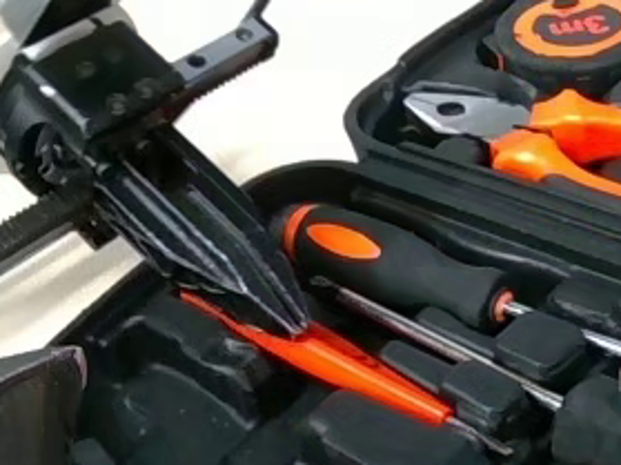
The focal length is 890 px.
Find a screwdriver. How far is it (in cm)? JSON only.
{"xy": [363, 254], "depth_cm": 26.5}
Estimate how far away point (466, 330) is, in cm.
24.2
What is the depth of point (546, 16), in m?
0.327
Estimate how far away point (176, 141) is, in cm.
25.6
